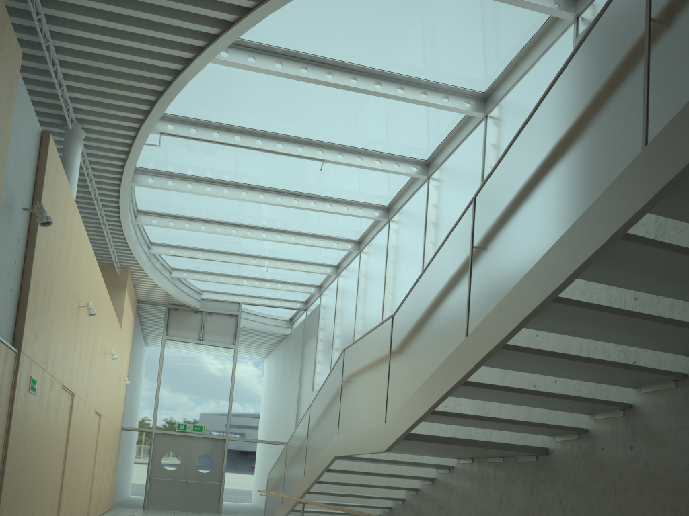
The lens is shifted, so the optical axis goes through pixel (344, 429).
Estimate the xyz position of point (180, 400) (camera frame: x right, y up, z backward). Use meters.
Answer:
(-4.53, 0.80, -15.81)

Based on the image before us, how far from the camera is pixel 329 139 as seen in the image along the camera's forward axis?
8.24 meters

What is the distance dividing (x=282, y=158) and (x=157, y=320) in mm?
8242

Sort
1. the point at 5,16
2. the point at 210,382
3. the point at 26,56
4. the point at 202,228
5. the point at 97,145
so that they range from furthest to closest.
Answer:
1. the point at 210,382
2. the point at 202,228
3. the point at 97,145
4. the point at 26,56
5. the point at 5,16

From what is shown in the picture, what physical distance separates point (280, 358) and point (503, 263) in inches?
537

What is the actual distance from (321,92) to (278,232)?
461 centimetres

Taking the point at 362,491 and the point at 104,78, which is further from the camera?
the point at 362,491

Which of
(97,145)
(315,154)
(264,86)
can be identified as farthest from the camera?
(315,154)

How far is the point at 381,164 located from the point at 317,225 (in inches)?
114

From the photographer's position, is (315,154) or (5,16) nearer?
(5,16)

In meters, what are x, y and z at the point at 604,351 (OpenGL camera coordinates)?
(2.15, 0.64, -4.72)

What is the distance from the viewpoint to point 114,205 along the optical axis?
9487 millimetres

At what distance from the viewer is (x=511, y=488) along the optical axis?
5814 mm

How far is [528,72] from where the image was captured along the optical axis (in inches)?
251

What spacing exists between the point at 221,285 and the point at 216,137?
7.52 metres

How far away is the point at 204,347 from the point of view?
52.9ft

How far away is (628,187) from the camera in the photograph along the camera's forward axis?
245cm

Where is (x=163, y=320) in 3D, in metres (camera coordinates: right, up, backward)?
(-5.00, 3.00, -15.83)

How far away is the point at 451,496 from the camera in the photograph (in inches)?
276

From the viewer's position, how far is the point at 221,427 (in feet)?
52.8

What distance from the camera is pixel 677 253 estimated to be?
2727 mm

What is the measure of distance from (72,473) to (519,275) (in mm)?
7309

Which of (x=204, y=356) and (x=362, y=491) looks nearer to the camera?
(x=362, y=491)
